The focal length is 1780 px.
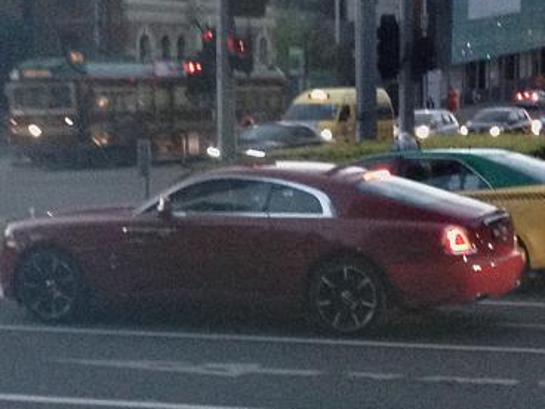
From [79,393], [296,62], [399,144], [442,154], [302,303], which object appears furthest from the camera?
[296,62]

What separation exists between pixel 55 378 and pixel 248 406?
6.24ft

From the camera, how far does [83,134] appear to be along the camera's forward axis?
49935mm

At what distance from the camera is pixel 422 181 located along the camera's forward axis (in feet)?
62.4

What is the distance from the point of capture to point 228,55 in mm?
27891

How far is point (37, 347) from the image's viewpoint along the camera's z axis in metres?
14.6

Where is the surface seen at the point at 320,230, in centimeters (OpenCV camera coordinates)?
(41, 22, 1504)

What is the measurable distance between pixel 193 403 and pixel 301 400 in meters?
0.74

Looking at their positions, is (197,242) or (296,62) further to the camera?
(296,62)

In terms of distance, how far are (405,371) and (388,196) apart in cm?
231

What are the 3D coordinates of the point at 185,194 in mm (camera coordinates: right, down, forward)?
(-764, -85, 15715)

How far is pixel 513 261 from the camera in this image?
50.0 ft

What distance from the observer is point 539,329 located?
51.4 ft

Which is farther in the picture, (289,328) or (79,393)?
(289,328)

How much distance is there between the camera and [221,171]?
615 inches

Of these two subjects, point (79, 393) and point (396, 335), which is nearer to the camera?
point (79, 393)

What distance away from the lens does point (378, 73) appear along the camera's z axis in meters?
28.9

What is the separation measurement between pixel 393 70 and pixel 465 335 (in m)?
13.2

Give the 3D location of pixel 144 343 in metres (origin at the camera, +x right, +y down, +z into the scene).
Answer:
(-1.07, 1.15, 14.79)

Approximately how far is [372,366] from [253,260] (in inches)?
80.8

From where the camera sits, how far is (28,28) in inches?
2805

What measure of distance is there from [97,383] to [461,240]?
362 cm

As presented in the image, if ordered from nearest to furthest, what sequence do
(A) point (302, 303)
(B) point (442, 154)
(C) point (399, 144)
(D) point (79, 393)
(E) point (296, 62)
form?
(D) point (79, 393) < (A) point (302, 303) < (B) point (442, 154) < (C) point (399, 144) < (E) point (296, 62)
